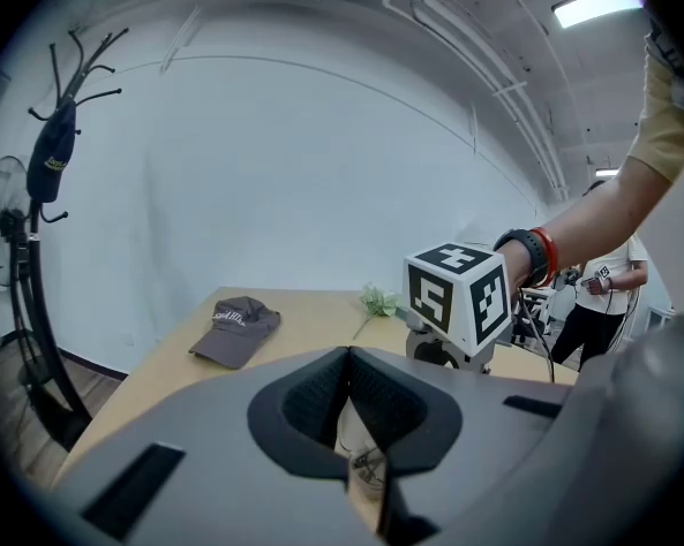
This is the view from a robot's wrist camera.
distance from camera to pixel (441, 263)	0.130m
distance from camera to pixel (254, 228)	0.907m
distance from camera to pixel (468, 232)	1.348m
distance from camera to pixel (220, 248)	0.865m
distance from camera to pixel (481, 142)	1.400m
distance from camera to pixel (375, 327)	0.632m
